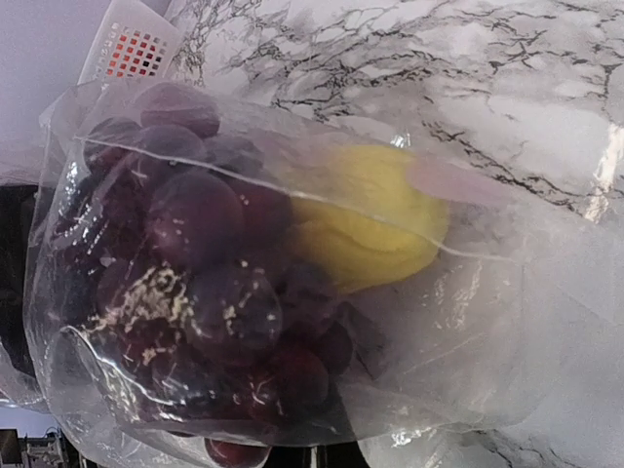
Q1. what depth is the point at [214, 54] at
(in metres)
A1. Estimated at 0.273 metres.

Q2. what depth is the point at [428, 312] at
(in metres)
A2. Estimated at 0.100 metres.

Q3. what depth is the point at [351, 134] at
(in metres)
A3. Estimated at 0.138 metres.

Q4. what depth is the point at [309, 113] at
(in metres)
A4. Estimated at 0.163 metres.

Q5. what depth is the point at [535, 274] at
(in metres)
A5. Estimated at 0.082 metres.

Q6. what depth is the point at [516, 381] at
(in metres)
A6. Estimated at 0.079 metres.

